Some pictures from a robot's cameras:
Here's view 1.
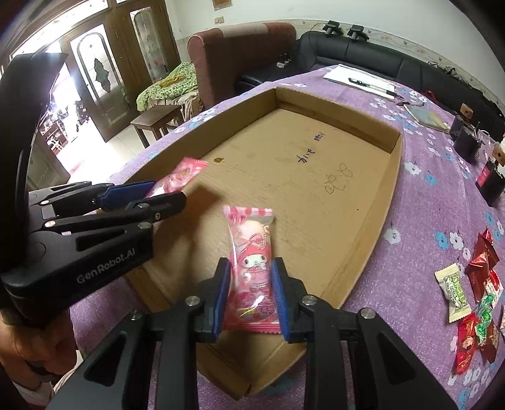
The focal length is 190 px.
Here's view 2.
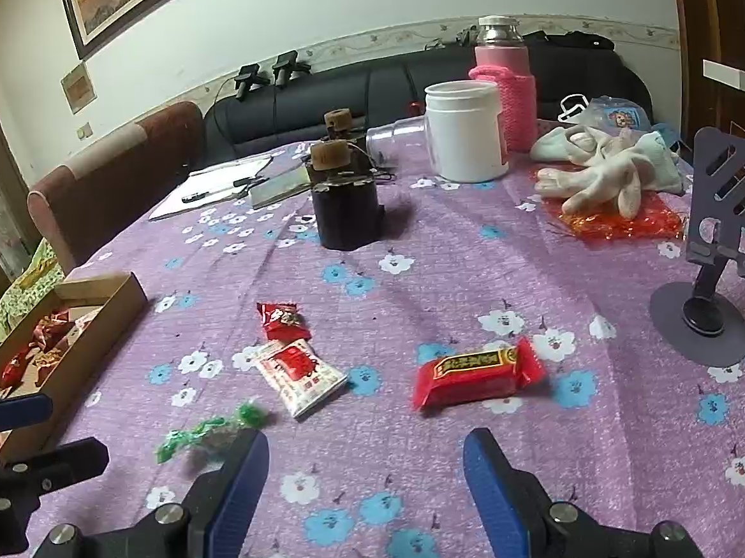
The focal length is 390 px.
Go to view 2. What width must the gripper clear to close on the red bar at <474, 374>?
About 2.6 cm.

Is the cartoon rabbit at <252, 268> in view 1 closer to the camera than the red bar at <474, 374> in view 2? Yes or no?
Yes.

